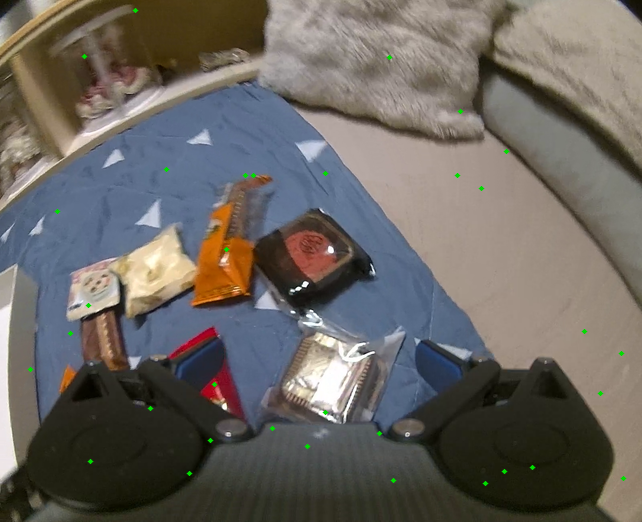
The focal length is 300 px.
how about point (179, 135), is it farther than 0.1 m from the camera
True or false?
True

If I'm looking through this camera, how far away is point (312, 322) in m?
Roughly 0.216 m from the viewpoint.

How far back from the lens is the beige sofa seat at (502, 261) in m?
0.259 m.

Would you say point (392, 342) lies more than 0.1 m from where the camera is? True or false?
True

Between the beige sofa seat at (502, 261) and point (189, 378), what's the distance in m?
About 0.284 m apart.

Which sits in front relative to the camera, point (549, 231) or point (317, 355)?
Point (317, 355) is closer.

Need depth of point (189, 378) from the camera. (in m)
Depth: 0.097 m.

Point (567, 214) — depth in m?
The camera is 0.296 m from point (567, 214).

